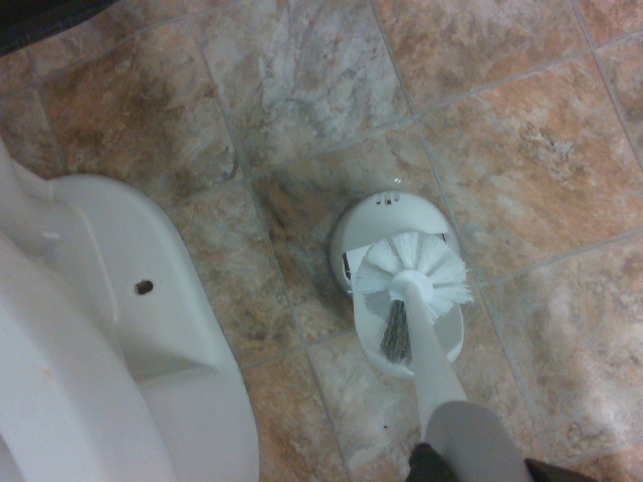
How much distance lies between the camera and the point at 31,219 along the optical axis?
1.953ft

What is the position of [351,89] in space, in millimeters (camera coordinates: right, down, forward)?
(31, -160, 673)

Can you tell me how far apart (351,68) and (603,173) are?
0.287m

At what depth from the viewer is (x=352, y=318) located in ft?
2.146

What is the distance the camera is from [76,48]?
71.5 cm

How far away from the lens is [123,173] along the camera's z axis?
0.697m

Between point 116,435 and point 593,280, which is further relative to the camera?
point 593,280

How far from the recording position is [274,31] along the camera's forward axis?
688mm

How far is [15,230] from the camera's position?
565 mm

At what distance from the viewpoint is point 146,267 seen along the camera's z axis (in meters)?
0.666

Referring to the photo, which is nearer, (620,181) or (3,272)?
(3,272)

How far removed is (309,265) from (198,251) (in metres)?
0.127

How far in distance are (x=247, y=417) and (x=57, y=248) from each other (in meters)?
0.265

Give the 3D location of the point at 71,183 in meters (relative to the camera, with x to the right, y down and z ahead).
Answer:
(-0.279, -0.057, 0.682)

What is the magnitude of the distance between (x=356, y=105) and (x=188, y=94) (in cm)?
19.1

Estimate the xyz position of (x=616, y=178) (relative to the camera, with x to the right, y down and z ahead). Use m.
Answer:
(0.301, -0.058, 0.632)

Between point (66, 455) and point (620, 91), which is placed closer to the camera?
point (66, 455)

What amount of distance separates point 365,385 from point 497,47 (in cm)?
38.7

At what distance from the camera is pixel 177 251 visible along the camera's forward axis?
669 mm

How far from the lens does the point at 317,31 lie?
682 millimetres

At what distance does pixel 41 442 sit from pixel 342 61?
50.3 centimetres
